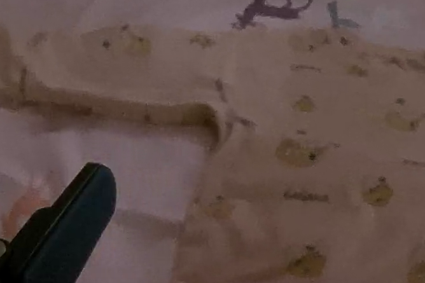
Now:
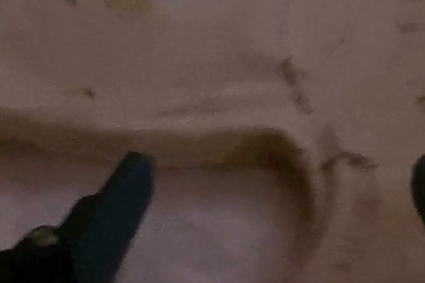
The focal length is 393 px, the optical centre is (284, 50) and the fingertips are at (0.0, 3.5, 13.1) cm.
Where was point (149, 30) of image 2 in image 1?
[149, 63]
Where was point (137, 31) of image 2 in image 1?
[143, 63]
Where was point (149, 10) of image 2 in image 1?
[147, 54]
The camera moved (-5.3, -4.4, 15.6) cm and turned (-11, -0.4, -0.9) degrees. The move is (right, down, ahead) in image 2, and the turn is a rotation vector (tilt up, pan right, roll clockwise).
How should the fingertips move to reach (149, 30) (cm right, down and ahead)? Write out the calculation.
In image 1: (149, 63)
Lens distortion: small
With the camera's turn undone = (149, 63) rotated by (11, 0.4, 0.9) degrees = (151, -15)
Parallax in y = -15 - 30 = -45 px
Pixels from centre = -15 - 50 = -65 px
Depth = (focal length * move down - pixels from centre * move ahead) / parallax = (393 * (-4.4) - (-65) * 15.6) / (-45) = (-1729.2 - (-1014)) / (-45) = -715.2 / (-45) = 15.9 cm
Right of the camera ~ -5.7 cm
Down from the camera ~ -0.8 cm
From the fingertips = (right, down, depth) - fingertips = (-5.7, -0.8, 15.9) - (0.0, 3.5, 13.1) = (-5.7, -4.3, 2.8) cm
Is that point where the fingertips would close? no
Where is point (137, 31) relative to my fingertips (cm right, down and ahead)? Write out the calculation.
In image 1: (143, 63)
Lens distortion: small
With the camera's turn undone = (143, 63) rotated by (11, 0.4, 0.9) degrees = (145, -15)
Parallax in y = -15 - 31 = -46 px
Pixels from centre = -15 - 50 = -65 px
Depth = (focal length * move down - pixels from centre * move ahead) / parallax = (393 * (-4.4) - (-65) * 15.6) / (-46) = (-1729.2 - (-1014)) / (-46) = -715.2 / (-46) = 15.5 cm
Right of the camera ~ -6.1 cm
Down from the camera ~ -0.8 cm
From the fingertips = (right, down, depth) - fingertips = (-6.1, -0.8, 15.5) - (0.0, 3.5, 13.1) = (-6.1, -4.3, 2.4) cm
Is that point where the fingertips would close? no
